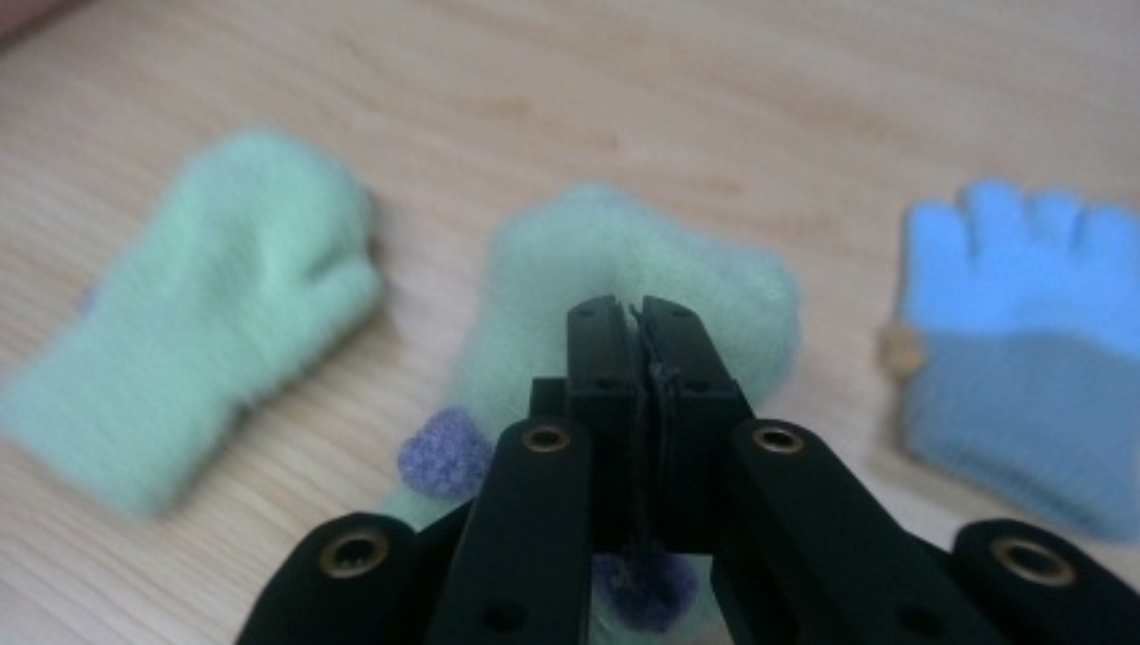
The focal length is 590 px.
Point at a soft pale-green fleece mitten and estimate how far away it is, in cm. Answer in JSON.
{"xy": [243, 283], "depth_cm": 16.7}
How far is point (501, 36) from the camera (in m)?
0.26
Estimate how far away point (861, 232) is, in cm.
21.0
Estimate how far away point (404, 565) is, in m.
0.05
